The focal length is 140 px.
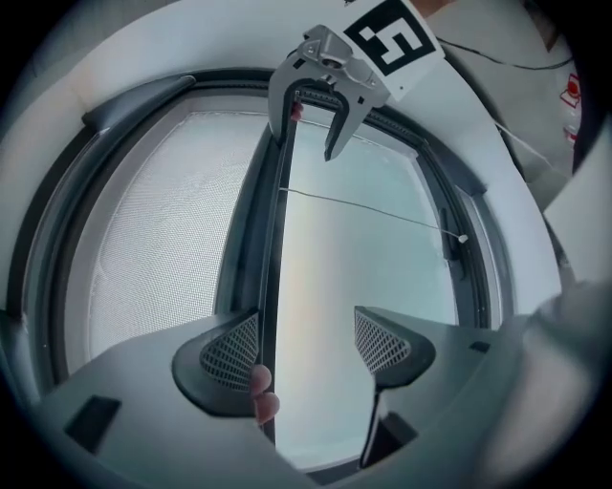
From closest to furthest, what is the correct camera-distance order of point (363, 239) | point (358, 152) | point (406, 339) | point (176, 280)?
point (406, 339), point (176, 280), point (363, 239), point (358, 152)

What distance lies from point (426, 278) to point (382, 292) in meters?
0.131

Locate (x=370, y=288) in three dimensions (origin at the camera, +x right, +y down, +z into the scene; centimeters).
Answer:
(10.1, 7.2, 20.8)

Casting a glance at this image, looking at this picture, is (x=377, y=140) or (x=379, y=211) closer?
(x=379, y=211)

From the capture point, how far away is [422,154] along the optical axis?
37.6cm

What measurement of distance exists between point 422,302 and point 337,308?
185 mm

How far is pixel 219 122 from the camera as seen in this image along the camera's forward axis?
10.88 inches

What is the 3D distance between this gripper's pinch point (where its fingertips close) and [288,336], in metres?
0.088

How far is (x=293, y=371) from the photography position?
14.6 cm

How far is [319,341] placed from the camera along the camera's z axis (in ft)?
0.548

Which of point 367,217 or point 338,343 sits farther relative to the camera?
point 367,217

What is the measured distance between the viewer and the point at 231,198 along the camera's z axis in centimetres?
21.2

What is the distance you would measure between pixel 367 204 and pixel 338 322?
0.220 metres

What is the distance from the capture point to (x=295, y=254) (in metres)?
0.202

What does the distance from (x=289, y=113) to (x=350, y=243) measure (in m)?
0.204

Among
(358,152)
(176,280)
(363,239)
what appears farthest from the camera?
(358,152)

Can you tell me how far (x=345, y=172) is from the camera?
11.45 inches

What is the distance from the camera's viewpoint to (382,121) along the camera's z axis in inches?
12.69

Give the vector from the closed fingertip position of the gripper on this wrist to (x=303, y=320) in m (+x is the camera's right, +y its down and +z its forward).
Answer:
(-0.011, 0.047, 0.063)

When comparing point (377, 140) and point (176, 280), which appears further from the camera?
point (377, 140)

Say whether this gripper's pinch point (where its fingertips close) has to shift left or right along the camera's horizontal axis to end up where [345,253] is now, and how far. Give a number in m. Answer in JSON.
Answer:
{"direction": "right", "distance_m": 0.054}

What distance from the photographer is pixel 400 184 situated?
33.0 cm

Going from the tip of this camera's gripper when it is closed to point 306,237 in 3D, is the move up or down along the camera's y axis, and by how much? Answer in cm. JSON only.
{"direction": "up", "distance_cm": 6.2}

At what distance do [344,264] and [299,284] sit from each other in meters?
0.075

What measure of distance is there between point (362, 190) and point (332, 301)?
0.748 feet

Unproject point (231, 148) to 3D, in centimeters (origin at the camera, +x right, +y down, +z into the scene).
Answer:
(-15.4, -19.7, 25.0)

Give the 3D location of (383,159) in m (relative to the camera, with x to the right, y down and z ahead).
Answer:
(0.228, -0.242, 0.357)
